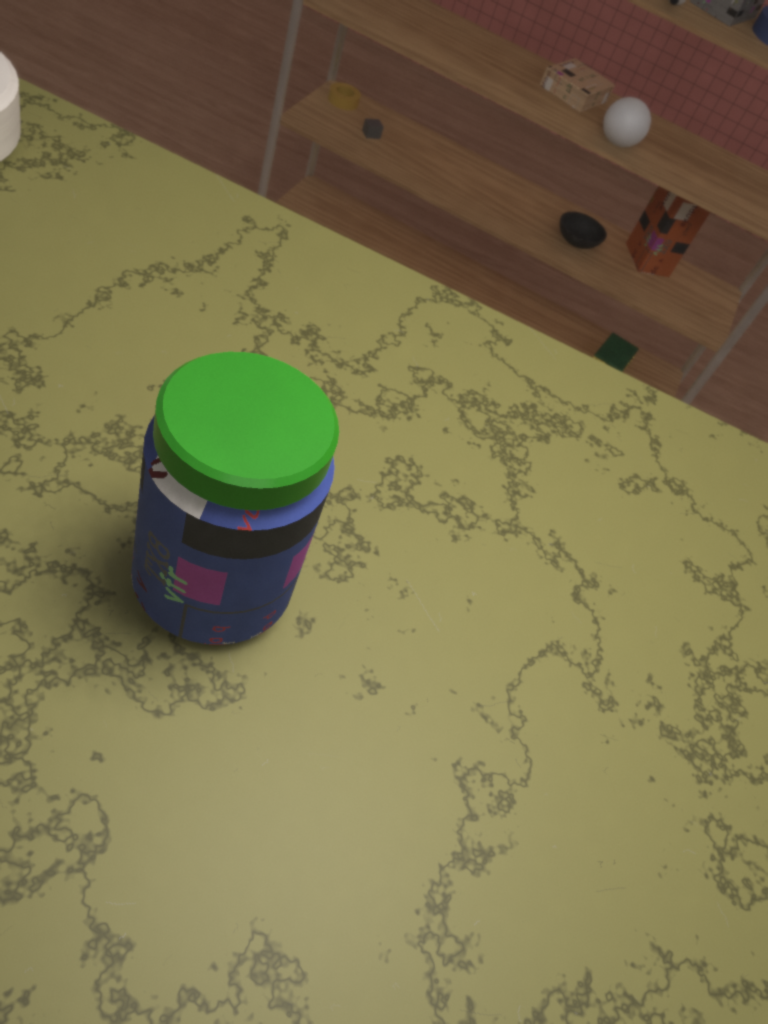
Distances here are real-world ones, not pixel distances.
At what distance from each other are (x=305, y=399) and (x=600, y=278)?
4.162 feet

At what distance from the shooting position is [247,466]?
0.883 feet

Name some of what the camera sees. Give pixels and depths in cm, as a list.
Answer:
- jar [230, 494]: 27.0 cm

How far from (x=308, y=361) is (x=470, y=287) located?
4.231 feet

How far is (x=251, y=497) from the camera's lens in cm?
27.1

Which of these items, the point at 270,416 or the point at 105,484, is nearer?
the point at 270,416

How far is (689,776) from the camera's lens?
1.191 feet

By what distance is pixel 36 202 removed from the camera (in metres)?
0.468

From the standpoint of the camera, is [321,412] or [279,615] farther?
[279,615]

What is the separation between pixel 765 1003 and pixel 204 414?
0.280m

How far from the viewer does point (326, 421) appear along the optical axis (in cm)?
28.9

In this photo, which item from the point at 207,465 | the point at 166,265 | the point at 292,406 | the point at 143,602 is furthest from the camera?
the point at 166,265

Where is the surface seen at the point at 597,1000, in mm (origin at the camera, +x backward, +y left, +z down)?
(-300, -71, 163)

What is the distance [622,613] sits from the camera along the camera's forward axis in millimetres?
406

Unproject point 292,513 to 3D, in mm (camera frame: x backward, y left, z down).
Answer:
(-286, 29, 0)

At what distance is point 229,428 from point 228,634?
90 millimetres

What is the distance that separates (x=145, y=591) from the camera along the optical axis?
0.326 metres

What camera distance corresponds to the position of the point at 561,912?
31.5 cm
